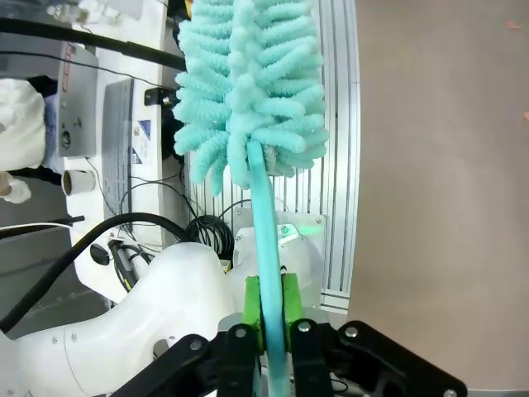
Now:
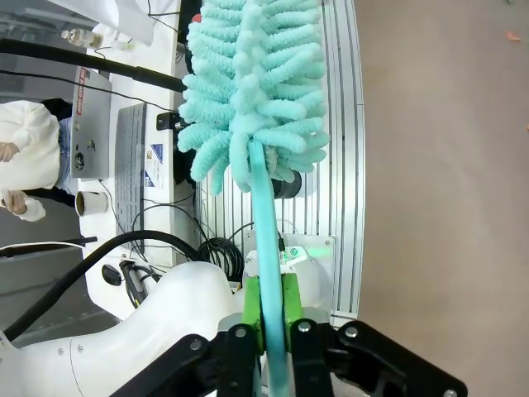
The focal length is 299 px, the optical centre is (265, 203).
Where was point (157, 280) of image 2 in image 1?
[148, 261]
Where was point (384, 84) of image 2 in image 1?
[381, 64]
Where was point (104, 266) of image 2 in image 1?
[92, 246]
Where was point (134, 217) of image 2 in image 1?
[122, 195]
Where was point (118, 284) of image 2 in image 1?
[106, 263]
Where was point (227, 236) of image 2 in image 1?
[217, 214]
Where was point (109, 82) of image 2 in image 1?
[96, 57]
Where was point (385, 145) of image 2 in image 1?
[381, 125]
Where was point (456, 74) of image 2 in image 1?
[455, 58]
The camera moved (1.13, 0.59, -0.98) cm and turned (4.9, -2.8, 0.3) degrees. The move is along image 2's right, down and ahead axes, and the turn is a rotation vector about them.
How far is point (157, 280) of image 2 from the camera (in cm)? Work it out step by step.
In image 1: (148, 261)
Lens distortion: too large to triangulate
Depth ~ 82.1 cm
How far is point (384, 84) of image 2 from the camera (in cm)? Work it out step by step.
In image 1: (381, 64)
Lens distortion: too large to triangulate
Depth ~ 44.9 cm
